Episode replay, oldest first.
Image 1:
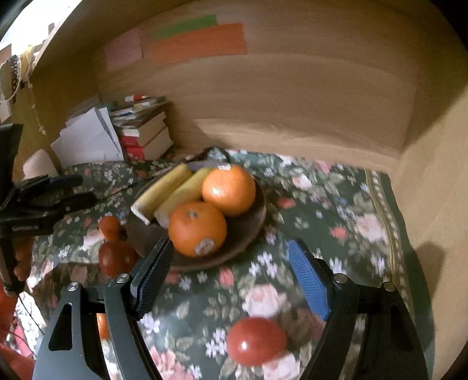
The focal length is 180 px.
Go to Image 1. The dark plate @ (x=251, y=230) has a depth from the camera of 8.2 in.
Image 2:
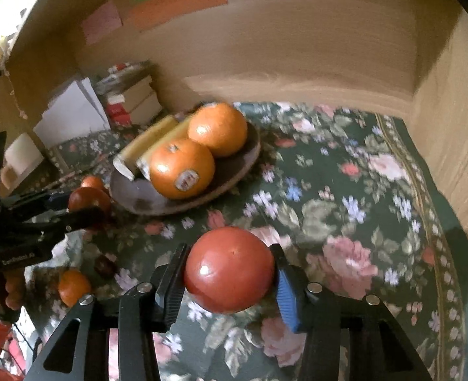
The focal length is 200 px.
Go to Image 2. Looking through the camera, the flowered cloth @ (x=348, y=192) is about 6.9 in away.
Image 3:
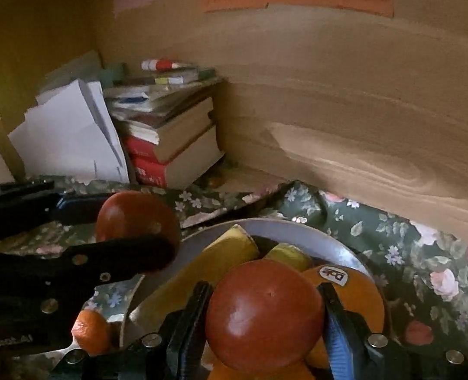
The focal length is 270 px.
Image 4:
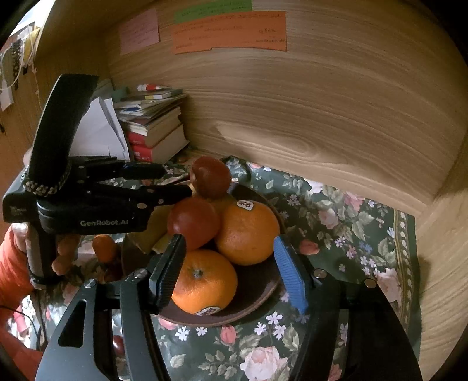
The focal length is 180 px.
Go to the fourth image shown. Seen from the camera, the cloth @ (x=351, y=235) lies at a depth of 8.4 in.
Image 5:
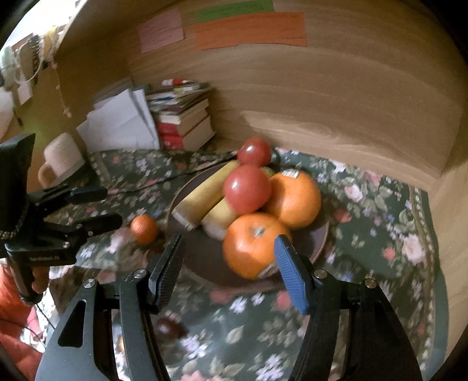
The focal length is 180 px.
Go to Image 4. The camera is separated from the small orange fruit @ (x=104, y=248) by 7.0 in.
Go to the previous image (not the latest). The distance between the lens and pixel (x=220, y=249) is 6.3 in.
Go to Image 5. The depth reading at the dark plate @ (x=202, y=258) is 7.2 in.
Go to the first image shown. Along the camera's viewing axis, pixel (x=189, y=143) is 16.9 in out.
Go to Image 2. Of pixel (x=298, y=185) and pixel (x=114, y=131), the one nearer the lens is pixel (x=298, y=185).
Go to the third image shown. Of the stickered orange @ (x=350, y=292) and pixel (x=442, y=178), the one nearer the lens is the stickered orange @ (x=350, y=292).
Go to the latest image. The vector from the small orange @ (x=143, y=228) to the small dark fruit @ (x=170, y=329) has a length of 4.6 in.
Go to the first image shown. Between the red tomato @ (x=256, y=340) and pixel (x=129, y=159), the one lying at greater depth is pixel (x=129, y=159).
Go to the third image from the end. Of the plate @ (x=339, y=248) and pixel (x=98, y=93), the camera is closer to the plate @ (x=339, y=248).
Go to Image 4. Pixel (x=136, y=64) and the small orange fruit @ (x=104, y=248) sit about 15.1 in from each other.
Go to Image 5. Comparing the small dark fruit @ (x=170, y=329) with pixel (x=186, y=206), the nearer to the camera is the small dark fruit @ (x=170, y=329).
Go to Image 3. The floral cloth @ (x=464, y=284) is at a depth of 6.8 in.
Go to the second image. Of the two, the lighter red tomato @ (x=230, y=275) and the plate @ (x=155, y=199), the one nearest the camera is the lighter red tomato.
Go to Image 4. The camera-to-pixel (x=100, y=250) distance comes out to 6.9 in.
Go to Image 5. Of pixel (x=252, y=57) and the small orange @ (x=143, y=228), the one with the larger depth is pixel (x=252, y=57).
